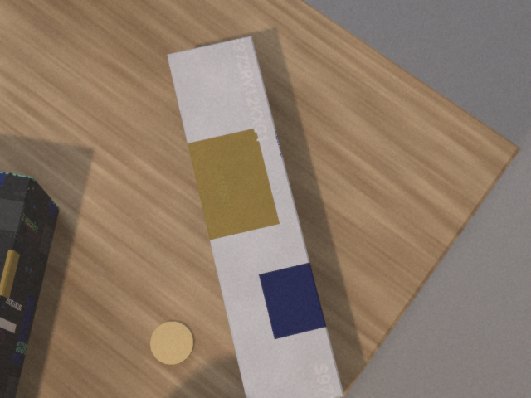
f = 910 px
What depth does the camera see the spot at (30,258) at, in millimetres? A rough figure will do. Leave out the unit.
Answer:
436
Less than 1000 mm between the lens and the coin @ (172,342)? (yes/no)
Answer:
Yes
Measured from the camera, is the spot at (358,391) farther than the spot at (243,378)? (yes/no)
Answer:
Yes
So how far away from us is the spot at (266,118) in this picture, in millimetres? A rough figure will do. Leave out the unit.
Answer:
449
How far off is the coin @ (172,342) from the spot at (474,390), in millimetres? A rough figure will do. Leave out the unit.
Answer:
860
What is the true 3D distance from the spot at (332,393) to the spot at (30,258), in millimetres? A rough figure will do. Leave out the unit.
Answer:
157
